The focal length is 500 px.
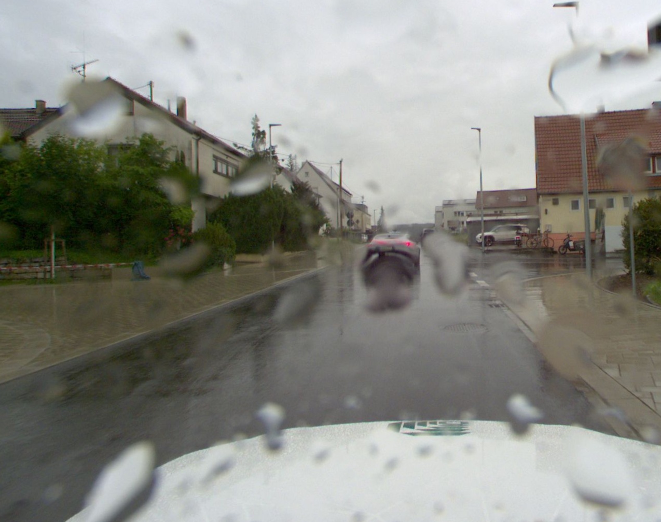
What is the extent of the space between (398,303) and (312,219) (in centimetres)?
1740

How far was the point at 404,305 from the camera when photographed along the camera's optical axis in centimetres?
2026

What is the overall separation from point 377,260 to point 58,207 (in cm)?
1238

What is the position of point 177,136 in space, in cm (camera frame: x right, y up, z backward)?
(-769, 652, -2792)

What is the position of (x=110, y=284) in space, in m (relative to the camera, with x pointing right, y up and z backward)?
(-8.55, -0.88, -22.38)

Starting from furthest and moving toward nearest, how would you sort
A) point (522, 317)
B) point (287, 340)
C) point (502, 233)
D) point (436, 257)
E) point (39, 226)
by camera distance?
point (436, 257) > point (502, 233) > point (39, 226) > point (522, 317) > point (287, 340)

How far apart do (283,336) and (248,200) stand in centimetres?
2207

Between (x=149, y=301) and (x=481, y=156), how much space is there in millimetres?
20467

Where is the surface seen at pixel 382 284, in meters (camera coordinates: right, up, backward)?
(2.25, -0.92, -20.51)

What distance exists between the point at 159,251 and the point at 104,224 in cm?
250

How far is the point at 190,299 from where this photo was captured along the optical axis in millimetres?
24102

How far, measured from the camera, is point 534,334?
6935 millimetres

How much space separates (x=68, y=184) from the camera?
21.4m

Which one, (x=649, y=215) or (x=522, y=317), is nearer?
(x=522, y=317)

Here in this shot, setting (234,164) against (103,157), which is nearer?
(103,157)

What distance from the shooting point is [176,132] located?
27.5 m

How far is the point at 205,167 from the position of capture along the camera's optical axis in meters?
29.7

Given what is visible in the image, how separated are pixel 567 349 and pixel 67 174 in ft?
66.5

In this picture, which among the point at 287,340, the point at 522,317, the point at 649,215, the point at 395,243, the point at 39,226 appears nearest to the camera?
the point at 287,340

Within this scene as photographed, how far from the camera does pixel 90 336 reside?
28.4ft

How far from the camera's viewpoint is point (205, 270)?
23294 mm

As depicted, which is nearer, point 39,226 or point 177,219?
point 177,219

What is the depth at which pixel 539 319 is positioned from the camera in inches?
315
